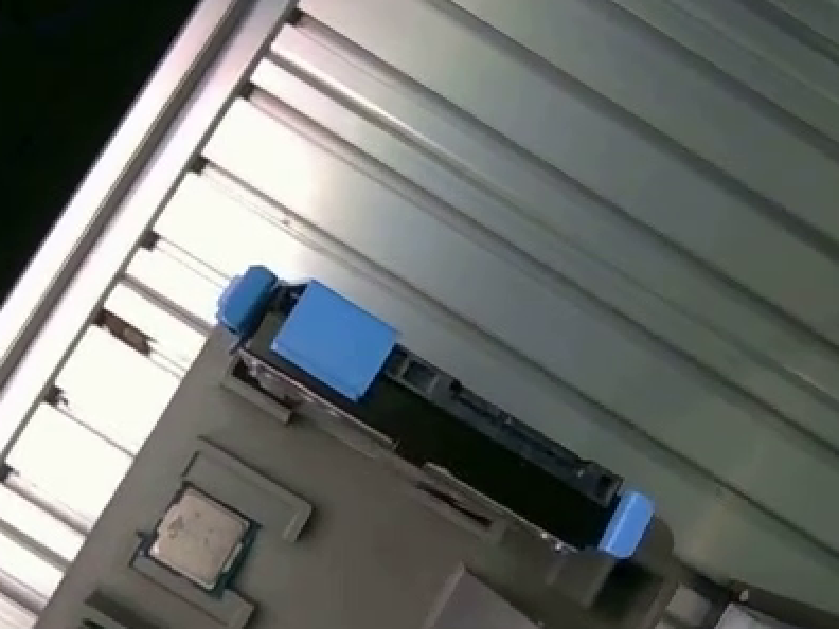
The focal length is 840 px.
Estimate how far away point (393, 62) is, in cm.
37.3
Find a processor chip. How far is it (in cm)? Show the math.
Position in the image: (202, 532)
Opposite edges: (164, 519), (236, 559)
Span in the image = sqrt((236 - 164)^2 + (559 - 519)^2) = 82 px
Real span ≈ 3.4 cm
Depth = focal length * real span / span in the image = 840 * 3.4 / 82 = 34.8 cm
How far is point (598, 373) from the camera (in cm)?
36.9
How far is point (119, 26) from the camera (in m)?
1.183
